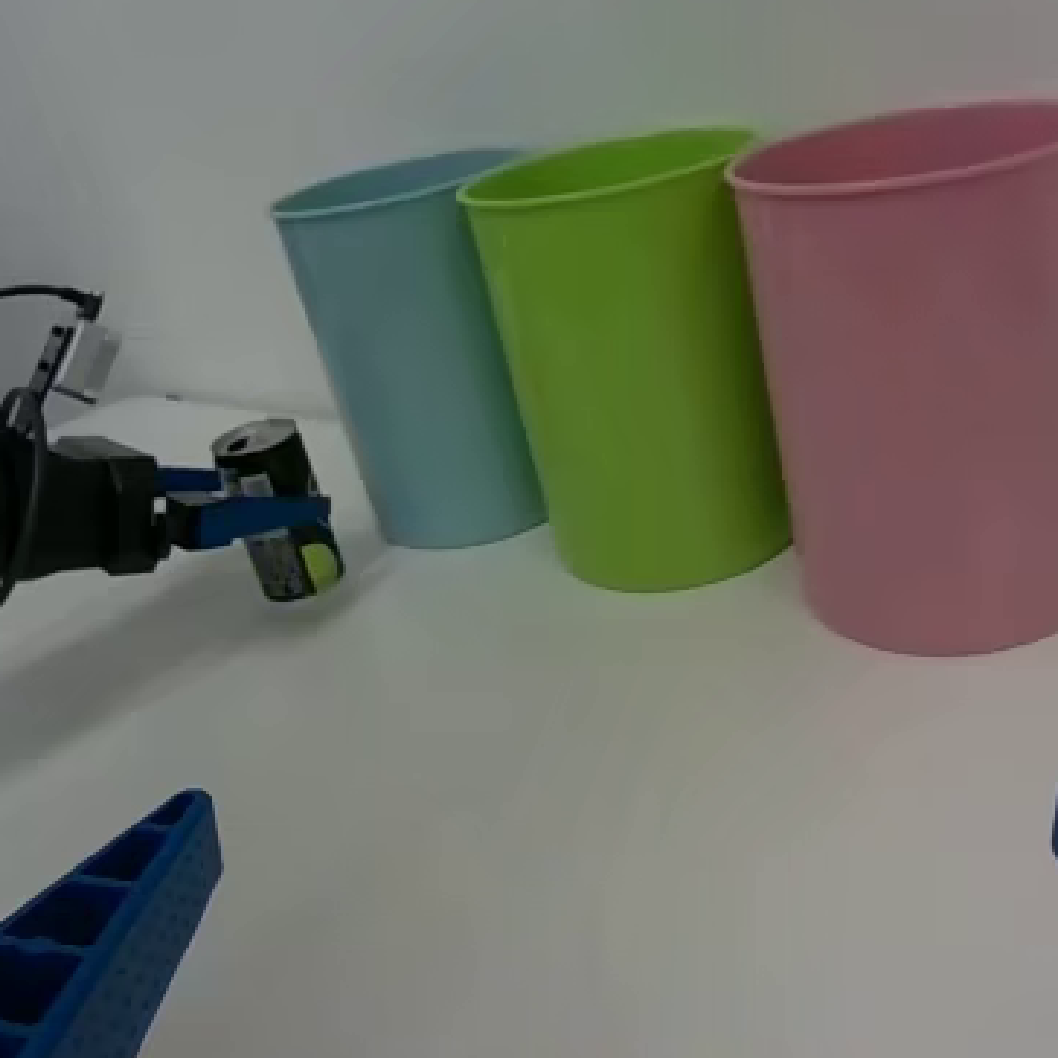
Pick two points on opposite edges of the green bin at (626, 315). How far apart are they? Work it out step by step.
Physical size ≈ 24.4 cm
Opposite edges: (602, 144), (672, 590)
Size in pixels = √((672 - 602)² + (590 - 144)²) = 451 px
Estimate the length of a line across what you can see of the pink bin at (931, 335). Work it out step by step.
Physical size ≈ 24.6 cm
Opposite edges: (908, 111), (1007, 646)
Size in pixels = √((1007 - 908)² + (646 - 111)²) = 544 px
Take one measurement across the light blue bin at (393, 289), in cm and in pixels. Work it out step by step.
Physical size ≈ 24.3 cm
Opposite edges: (392, 163), (421, 545)
Size in pixels = √((421 - 392)² + (545 - 163)²) = 383 px
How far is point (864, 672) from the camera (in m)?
0.50
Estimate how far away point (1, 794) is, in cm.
55.7
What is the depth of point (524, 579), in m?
0.65
